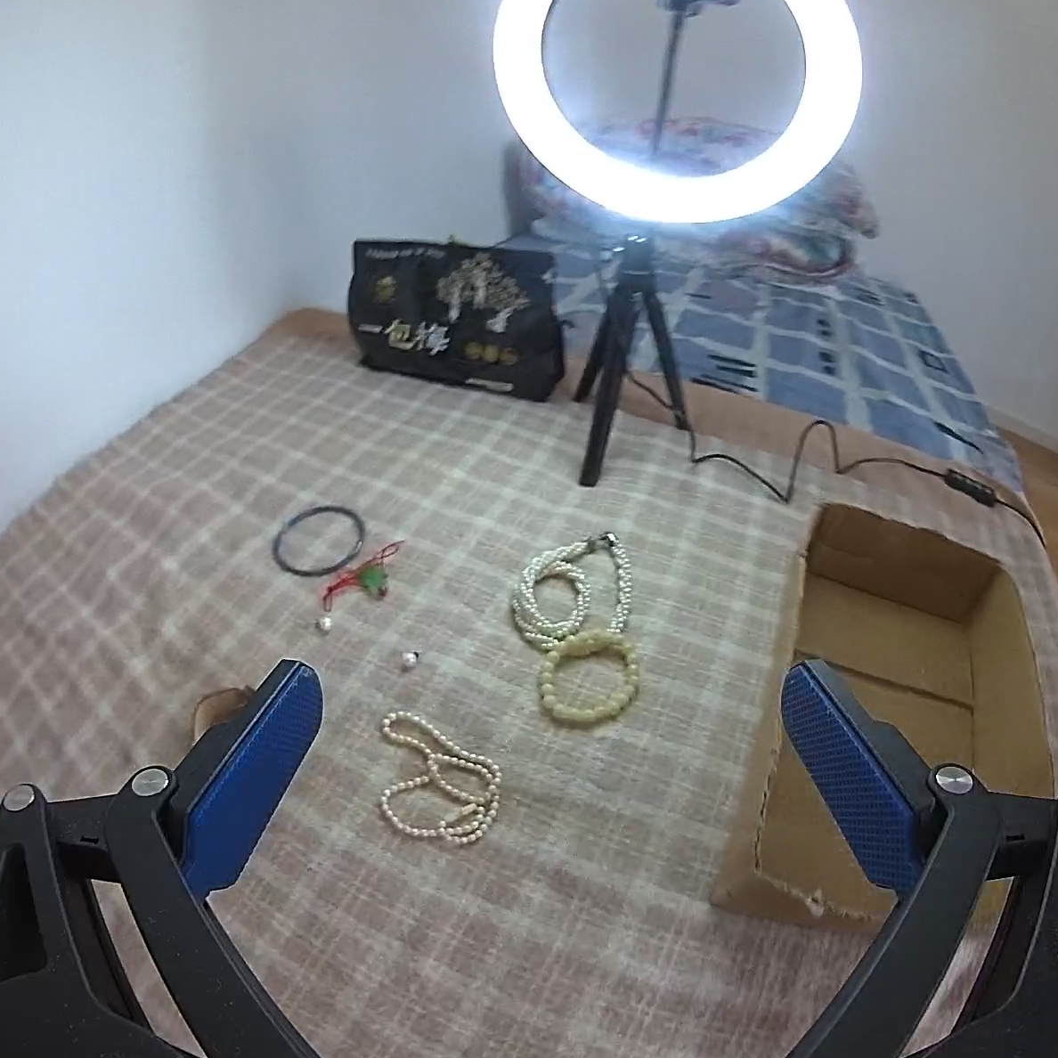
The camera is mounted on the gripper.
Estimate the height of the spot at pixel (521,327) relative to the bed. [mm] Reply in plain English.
It's 72 millimeters up.

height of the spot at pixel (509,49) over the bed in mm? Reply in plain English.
Its height is 330 millimeters.

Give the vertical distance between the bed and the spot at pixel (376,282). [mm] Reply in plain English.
It's 98 millimeters up.

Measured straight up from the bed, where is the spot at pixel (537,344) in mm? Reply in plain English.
Its height is 58 millimeters.

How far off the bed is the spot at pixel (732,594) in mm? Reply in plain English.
It's 0 millimeters up.

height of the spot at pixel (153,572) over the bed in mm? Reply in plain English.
It's 0 millimeters up.

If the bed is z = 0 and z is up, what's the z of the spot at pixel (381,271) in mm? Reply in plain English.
It's 110 millimeters up.

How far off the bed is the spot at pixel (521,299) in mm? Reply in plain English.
It's 98 millimeters up.

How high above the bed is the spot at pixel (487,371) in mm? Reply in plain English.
Its height is 23 millimeters.

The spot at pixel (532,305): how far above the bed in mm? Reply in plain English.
It's 95 millimeters up.

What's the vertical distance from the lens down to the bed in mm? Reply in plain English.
It's 273 millimeters up.

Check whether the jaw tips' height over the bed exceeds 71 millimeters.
Yes.

